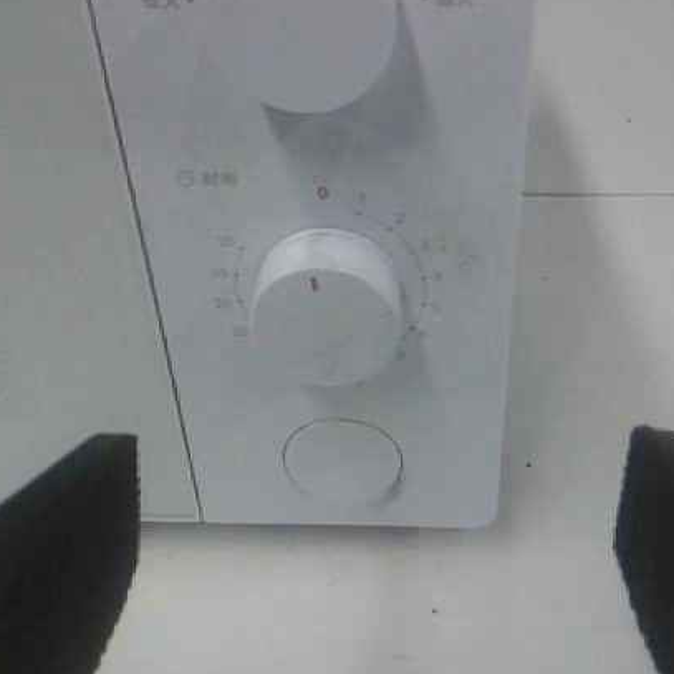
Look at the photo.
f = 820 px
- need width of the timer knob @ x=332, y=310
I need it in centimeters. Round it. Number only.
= 4
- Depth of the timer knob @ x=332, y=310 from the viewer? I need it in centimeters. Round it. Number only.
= 19
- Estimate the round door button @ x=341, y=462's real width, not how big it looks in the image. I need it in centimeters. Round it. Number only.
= 3
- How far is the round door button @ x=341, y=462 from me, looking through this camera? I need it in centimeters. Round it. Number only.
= 25
